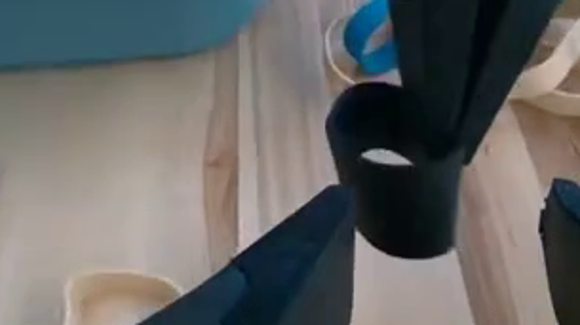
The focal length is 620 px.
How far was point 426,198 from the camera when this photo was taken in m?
0.122

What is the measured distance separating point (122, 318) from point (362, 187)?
0.156m

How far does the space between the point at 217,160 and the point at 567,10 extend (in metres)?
0.190

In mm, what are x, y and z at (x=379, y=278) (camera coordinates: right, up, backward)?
(36, -46, -247)

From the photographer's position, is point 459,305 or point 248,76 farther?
point 248,76

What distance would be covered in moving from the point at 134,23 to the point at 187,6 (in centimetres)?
2.7

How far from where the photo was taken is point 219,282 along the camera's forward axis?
0.072 m

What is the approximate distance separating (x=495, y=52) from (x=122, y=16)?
216 millimetres

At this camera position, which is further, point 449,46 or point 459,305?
point 459,305

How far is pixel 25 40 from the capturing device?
0.307 m

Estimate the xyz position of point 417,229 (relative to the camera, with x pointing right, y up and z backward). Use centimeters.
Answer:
(2.6, -1.4, -12.6)

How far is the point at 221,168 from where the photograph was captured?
0.286 metres

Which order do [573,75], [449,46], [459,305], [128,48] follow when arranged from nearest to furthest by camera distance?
1. [449,46]
2. [459,305]
3. [573,75]
4. [128,48]

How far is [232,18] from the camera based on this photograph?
1.033 feet

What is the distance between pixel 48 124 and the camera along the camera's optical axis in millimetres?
311

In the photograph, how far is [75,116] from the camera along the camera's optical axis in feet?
1.026

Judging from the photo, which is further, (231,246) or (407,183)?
(231,246)

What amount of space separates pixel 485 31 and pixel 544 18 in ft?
0.040

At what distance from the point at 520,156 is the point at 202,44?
0.544ft

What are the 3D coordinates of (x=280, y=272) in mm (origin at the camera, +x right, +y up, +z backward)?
(-1, -12, -73)

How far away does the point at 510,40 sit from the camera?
116mm

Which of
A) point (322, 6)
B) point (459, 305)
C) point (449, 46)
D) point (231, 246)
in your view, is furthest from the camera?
point (322, 6)

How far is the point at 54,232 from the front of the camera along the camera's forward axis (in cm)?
27.7
